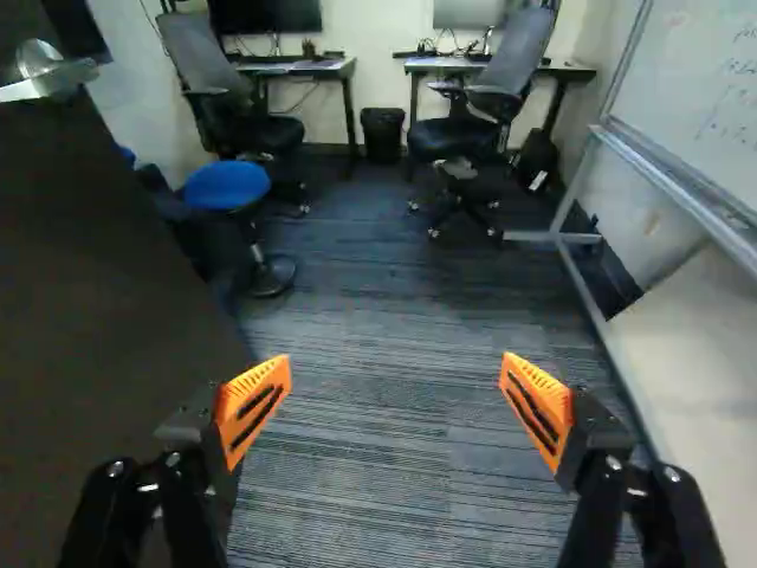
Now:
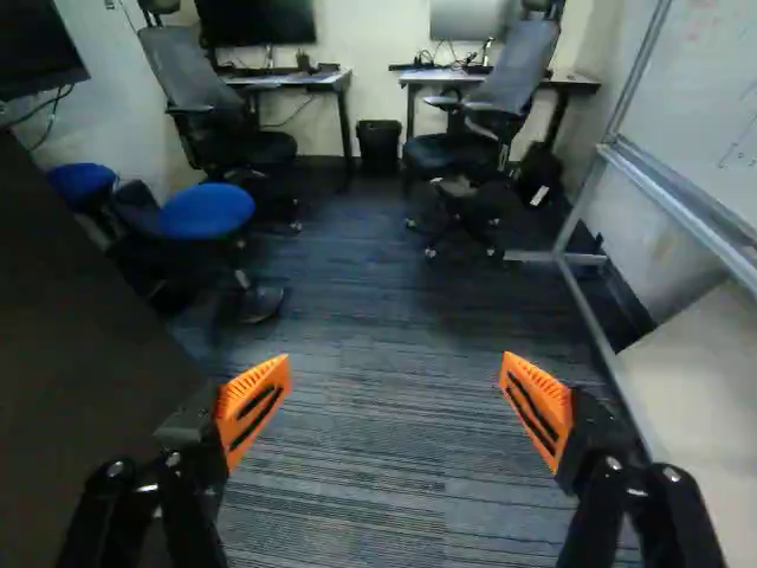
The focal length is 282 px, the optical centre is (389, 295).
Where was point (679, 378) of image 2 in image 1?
[662, 336]
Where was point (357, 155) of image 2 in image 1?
[361, 143]
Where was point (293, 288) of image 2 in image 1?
[304, 265]
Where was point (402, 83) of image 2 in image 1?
[406, 70]
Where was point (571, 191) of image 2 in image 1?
[568, 174]
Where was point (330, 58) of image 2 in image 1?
[335, 46]
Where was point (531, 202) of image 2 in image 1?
[530, 187]
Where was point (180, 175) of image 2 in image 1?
[193, 158]
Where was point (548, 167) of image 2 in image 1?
[546, 153]
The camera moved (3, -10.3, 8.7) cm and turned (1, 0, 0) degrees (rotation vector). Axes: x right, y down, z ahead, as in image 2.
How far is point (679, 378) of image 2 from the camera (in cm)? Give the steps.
In image 1: (662, 336)
Lens distortion: too large to triangulate
Depth by eye: about 88.1 cm
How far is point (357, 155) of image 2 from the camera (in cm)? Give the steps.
In image 1: (361, 143)
Lens distortion: small
Corrected for the turn = (361, 143) rotated by (-1, 0, 0) degrees = (361, 149)
Disparity in y = 149 - 155 = -6 px, too small to triangulate
Depth by eye: about 262.4 cm
